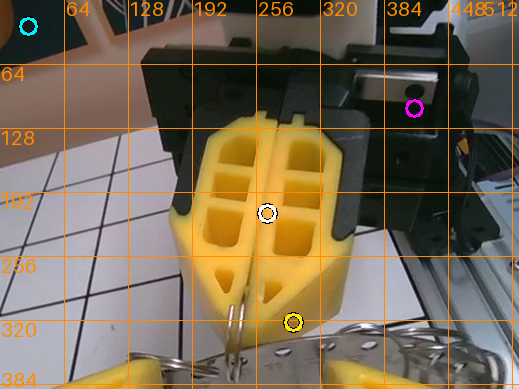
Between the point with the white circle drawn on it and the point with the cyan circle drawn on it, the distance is 659 millimeters.
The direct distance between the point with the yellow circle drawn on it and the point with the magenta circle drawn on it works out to 85 millimeters.
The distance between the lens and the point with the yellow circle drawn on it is 123 millimeters.
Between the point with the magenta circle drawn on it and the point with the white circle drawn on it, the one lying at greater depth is the point with the magenta circle drawn on it.
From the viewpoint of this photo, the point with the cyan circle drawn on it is 645 millimeters away.
